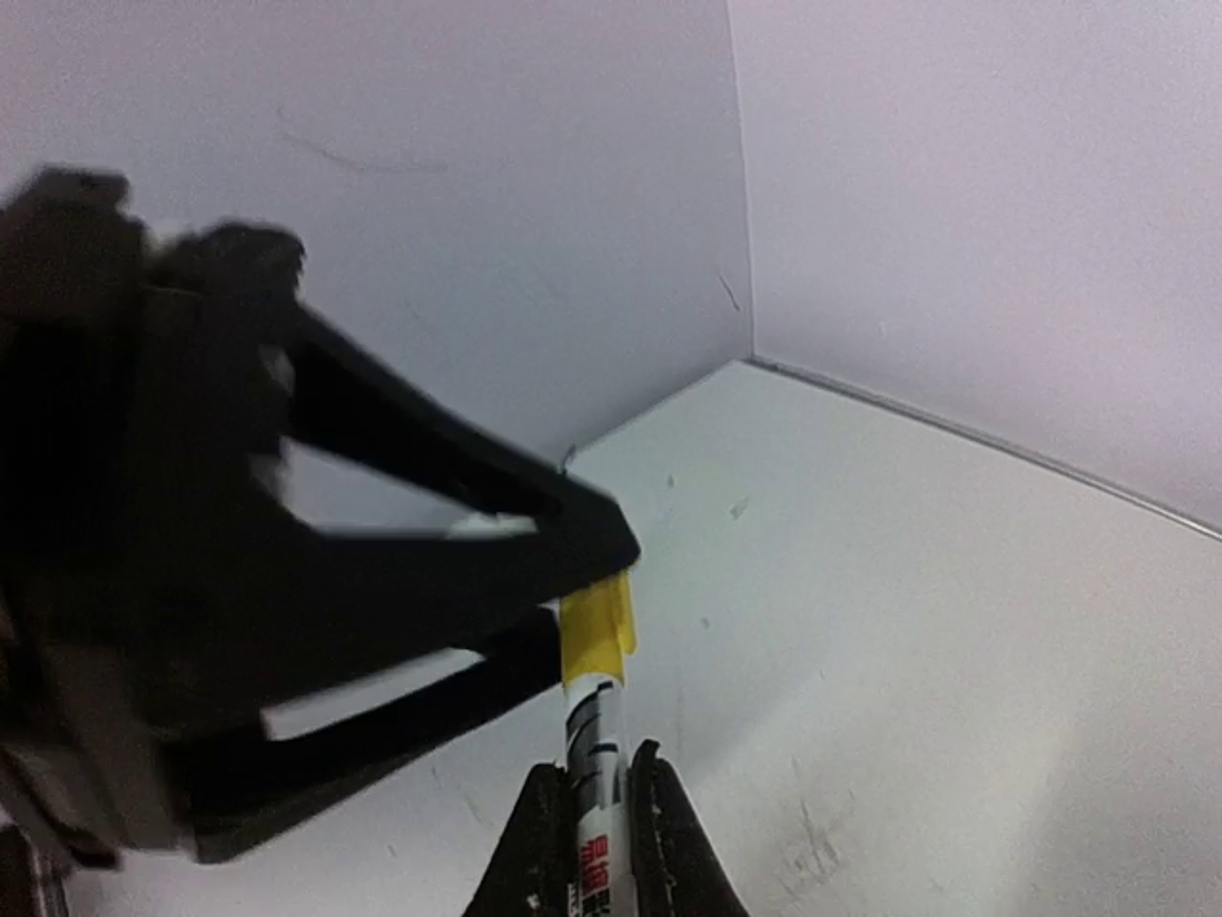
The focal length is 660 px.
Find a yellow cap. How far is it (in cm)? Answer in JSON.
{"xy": [596, 616], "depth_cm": 11.7}
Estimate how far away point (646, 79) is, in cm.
50.4
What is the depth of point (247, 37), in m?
0.31
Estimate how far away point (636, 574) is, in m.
0.42
